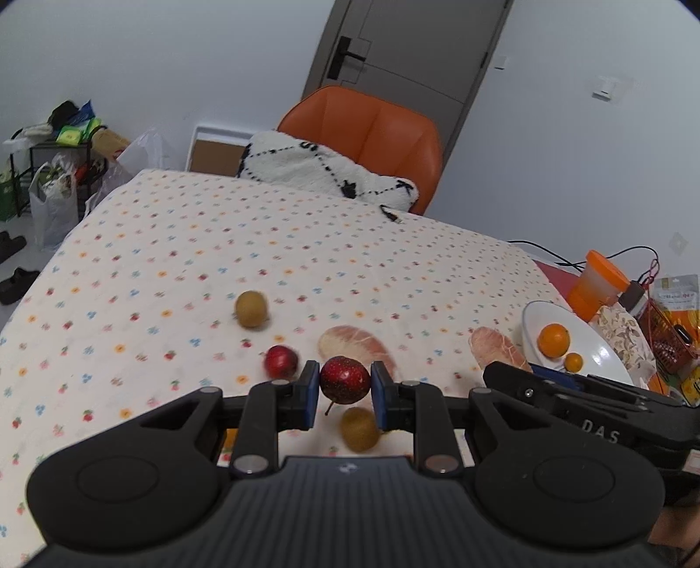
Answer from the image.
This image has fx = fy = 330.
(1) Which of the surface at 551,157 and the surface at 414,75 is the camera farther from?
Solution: The surface at 414,75
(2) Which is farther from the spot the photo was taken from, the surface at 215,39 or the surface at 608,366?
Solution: The surface at 215,39
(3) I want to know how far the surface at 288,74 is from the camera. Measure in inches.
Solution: 50.3 inches
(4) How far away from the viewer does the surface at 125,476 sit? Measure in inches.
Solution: 1.8 inches
